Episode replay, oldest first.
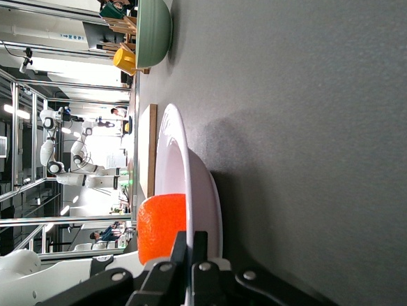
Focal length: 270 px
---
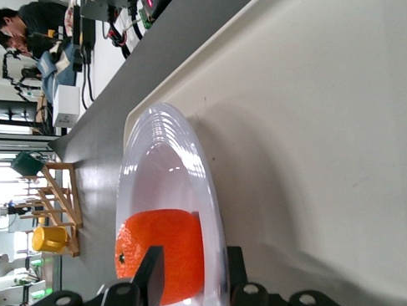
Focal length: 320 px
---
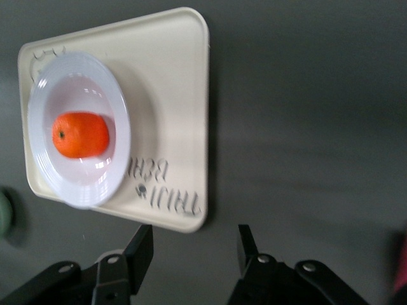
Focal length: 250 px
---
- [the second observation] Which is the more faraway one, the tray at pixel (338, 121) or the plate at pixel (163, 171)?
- The plate.
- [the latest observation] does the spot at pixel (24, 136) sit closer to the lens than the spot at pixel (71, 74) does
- No.
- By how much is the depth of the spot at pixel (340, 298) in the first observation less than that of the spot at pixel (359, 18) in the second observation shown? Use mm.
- 39 millimeters.
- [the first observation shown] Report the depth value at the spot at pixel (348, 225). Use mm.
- 94 millimeters.
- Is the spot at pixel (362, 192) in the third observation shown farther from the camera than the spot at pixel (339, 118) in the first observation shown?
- Yes.
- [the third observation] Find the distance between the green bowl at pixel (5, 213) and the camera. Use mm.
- 487 millimeters.
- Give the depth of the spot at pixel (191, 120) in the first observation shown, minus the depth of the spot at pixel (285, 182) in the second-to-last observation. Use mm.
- 143 millimeters.
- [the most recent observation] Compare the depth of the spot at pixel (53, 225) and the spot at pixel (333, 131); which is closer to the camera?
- The spot at pixel (333, 131).
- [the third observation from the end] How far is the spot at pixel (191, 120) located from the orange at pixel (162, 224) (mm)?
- 149 millimeters.
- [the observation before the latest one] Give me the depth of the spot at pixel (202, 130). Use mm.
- 253 millimeters.
